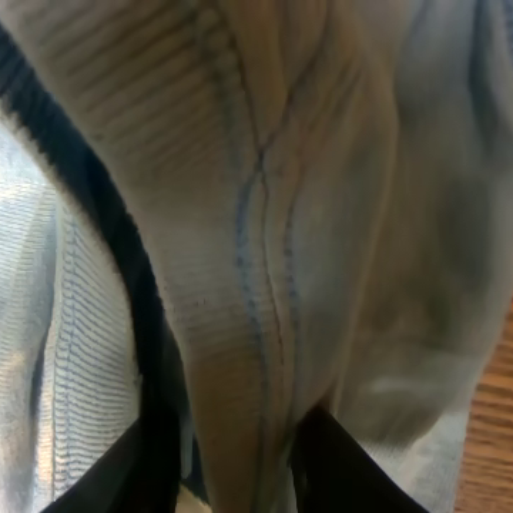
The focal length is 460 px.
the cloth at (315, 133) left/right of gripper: Right.
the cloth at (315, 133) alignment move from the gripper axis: Right 14 millimeters / up 58 millimeters.
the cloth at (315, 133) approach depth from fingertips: 7 millimeters.
